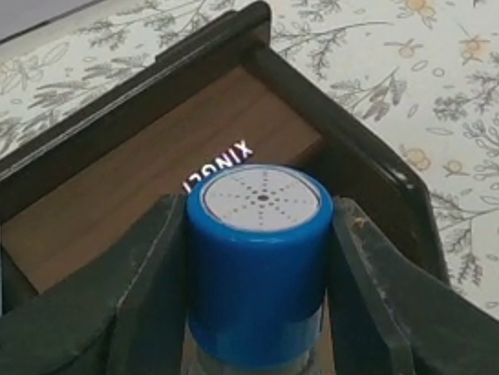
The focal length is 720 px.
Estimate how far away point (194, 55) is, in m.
0.223
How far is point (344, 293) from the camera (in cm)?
11.8
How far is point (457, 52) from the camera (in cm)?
41.7
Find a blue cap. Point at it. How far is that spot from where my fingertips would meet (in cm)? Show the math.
Where the fingertips would meet: at (256, 214), depth ≈ 14.9 cm
Blue cap: at (260, 220), depth ≈ 12.7 cm
Forward = object depth - fingertip depth = 12.7 - 14.9 = -2.2 cm
Right of the fingertips ≈ 0.1 cm
Down from the fingertips ≈ -0.2 cm
Distance = sqrt(forward^2 + right^2 + down^2) = sqrt((-2.2)^2 + 0.1^2 + (-0.2)^2) = 2.2 cm
